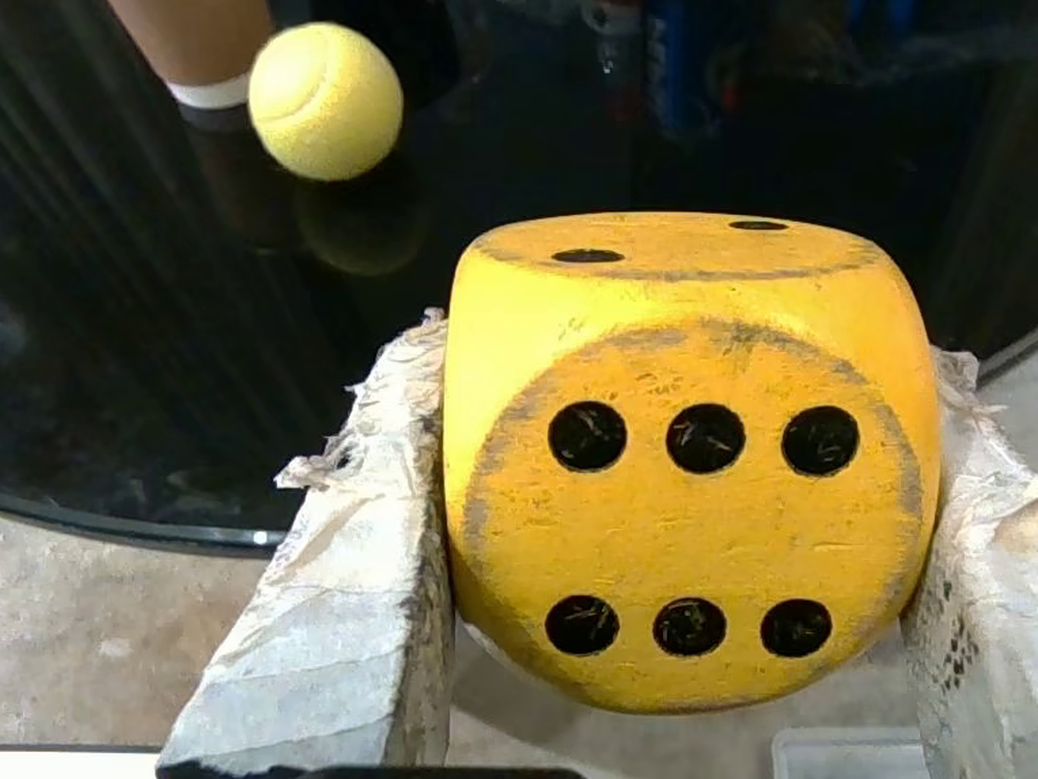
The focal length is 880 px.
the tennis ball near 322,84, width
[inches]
2.5in
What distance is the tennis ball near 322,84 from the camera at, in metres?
0.360m
